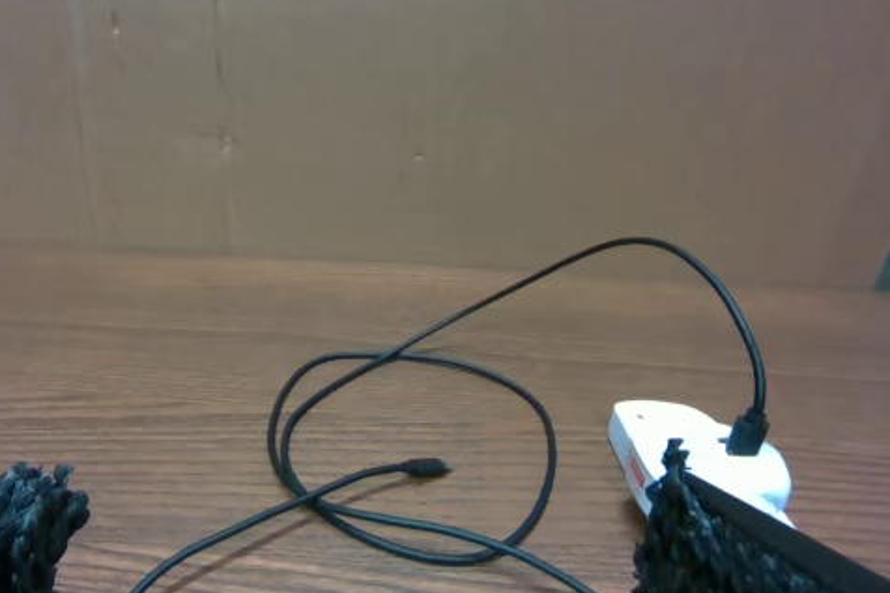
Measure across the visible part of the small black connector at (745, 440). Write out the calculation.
True span ≈ 2.4 cm
Endpoints: (739, 456), (757, 411)
Span in the image = √((757 - 739)² + (456 - 411)²) = 48 px
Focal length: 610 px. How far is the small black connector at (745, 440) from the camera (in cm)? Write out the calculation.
Distance from the camera = focal length × true span / span in the image = 610 × 2.4 / 48 = 30.5 cm
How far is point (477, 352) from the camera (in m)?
0.485
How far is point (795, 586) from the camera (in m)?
0.065
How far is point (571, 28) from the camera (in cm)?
54.1
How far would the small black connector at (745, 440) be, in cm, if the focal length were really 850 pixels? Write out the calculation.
Distance from the camera = focal length × true span / span in the image = 850 × 2.4 / 48 = 42.5 cm
